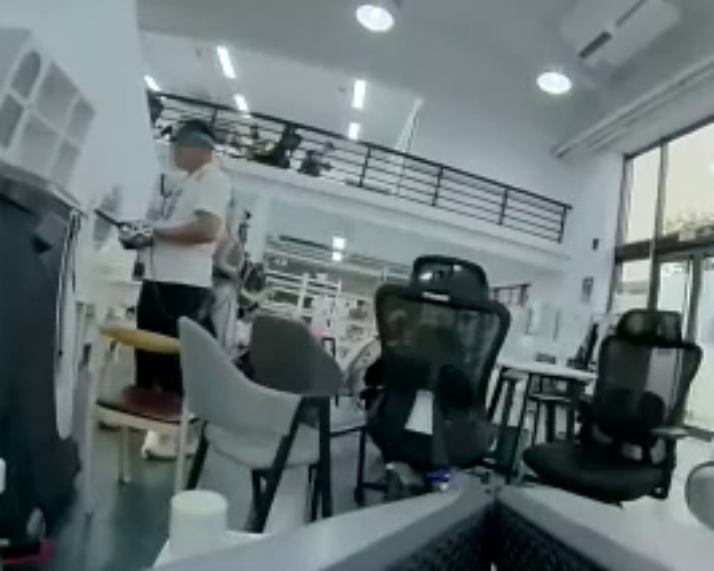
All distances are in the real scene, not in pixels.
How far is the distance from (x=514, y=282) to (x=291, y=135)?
420.0 cm

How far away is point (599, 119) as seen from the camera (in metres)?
4.930

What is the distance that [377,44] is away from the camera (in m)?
5.778

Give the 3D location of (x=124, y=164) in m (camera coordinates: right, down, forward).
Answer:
(-2.128, -1.054, 3.608)

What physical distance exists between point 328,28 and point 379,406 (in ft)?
19.998

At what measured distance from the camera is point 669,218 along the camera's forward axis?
418.0 centimetres

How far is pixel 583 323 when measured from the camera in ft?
17.026

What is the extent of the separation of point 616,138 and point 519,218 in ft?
6.447

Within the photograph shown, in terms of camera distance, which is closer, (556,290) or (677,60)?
(677,60)

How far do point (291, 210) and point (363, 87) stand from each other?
8.082 ft

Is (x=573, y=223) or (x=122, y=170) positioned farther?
(x=573, y=223)

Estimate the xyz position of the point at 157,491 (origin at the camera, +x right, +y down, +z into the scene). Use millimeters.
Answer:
(-844, 813, 1573)

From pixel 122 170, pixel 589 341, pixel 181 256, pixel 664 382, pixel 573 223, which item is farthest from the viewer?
pixel 573 223

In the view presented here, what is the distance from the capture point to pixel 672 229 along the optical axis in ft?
13.486

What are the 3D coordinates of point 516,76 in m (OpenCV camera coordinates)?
(2.325, -3.329, 5.576)

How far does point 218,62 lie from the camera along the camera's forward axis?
676.1 cm

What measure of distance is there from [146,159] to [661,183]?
6265 mm

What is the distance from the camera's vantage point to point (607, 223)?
205.57 inches

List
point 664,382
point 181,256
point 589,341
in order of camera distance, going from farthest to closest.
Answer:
point 589,341, point 181,256, point 664,382

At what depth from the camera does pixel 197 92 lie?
296.59 inches

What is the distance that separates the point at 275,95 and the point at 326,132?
1.817 metres

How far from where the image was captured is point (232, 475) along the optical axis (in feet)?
6.168
